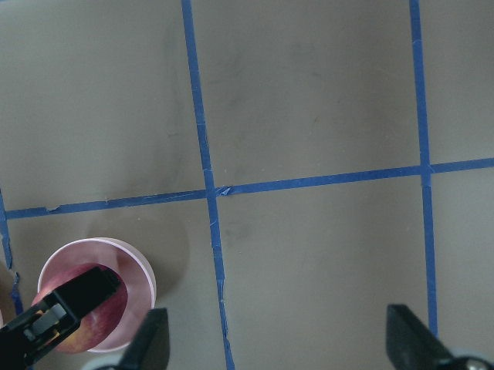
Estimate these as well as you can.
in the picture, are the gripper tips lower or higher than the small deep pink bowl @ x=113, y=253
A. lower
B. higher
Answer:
A. lower
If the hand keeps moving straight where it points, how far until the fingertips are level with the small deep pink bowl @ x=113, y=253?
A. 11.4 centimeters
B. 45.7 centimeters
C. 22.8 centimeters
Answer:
C. 22.8 centimeters
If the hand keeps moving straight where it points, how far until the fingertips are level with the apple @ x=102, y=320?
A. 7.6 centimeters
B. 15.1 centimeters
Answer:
B. 15.1 centimeters
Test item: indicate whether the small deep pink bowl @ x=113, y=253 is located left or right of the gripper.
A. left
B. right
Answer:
A. left
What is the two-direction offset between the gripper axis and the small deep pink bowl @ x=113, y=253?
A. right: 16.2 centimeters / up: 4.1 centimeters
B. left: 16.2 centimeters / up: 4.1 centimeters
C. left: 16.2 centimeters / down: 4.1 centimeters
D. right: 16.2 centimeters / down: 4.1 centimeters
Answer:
C. left: 16.2 centimeters / down: 4.1 centimeters
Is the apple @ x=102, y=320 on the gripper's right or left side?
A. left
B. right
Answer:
A. left
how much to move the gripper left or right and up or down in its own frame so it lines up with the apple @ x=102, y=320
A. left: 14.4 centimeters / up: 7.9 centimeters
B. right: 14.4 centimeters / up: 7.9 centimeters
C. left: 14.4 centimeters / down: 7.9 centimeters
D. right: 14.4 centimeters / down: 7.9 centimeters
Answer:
C. left: 14.4 centimeters / down: 7.9 centimeters
